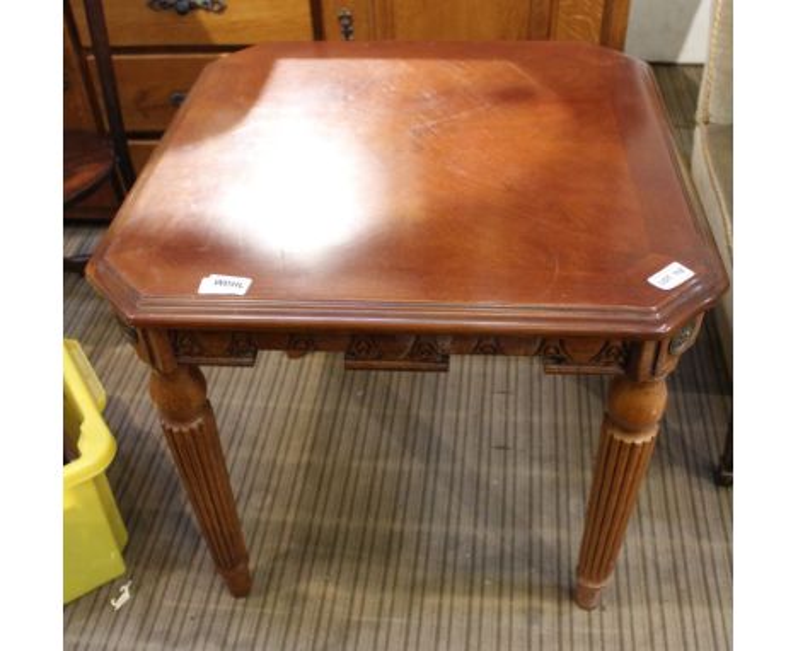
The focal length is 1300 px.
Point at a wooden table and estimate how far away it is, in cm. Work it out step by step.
Location: (416, 242)
Edge pixels: (99, 247), (708, 237)
Size in the image = sqrt((708 - 99)^2 + (247 - 237)^2) = 609 px
Physical size ≈ 66.1 cm
Distance = focal length * physical size / size in the image = 1300 * 66.1 / 609 = 141.1 cm
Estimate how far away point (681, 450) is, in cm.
180.5
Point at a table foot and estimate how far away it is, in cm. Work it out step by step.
Location: (618, 479)
Edge pixels: (584, 607), (641, 382)
Size in the image = sqrt((641 - 584)^2 + (607 - 382)^2) = 232 px
Physical size ≈ 25.4 cm
Distance = focal length * physical size / size in the image = 1300 * 25.4 / 232 = 142.3 cm
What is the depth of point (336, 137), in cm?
153.5
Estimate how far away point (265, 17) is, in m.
2.010
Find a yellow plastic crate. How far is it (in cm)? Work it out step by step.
Location: (87, 483)
Edge pixels: (77, 343), (91, 588)
Size in the image = sqrt((91 - 77)^2 + (588 - 343)^2) = 245 px
Physical size ≈ 30.7 cm
Distance = focal length * physical size / size in the image = 1300 * 30.7 / 245 = 162.9 cm
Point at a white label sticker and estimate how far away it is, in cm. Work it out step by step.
Location: (224, 285)
Edge pixels: (200, 285), (251, 283)
Size in the image = sqrt((251 - 200)^2 + (285 - 283)^2) = 51 px
Physical size ≈ 5.2 cm
Distance = focal length * physical size / size in the image = 1300 * 5.2 / 51 = 132.5 cm
